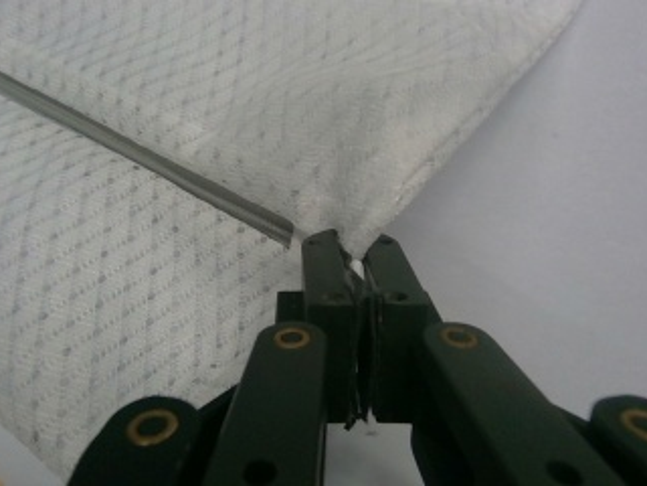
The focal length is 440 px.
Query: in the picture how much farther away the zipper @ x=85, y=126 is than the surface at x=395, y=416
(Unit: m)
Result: 0.078 m
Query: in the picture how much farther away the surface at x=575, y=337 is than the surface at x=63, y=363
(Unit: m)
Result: 0.022 m
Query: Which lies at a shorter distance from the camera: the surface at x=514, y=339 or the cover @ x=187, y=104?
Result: The surface at x=514, y=339
